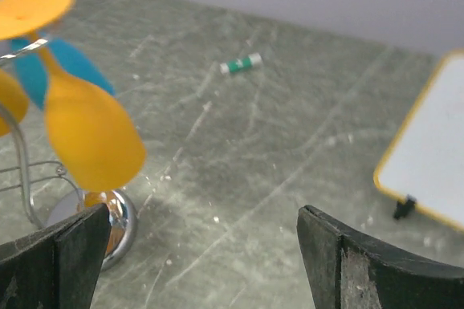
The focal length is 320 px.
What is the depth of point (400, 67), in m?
0.600
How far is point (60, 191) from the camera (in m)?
0.539
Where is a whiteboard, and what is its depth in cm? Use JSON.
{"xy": [422, 166], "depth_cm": 43.3}
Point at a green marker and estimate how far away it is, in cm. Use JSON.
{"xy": [231, 67], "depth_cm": 62.4}
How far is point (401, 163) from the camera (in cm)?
44.3
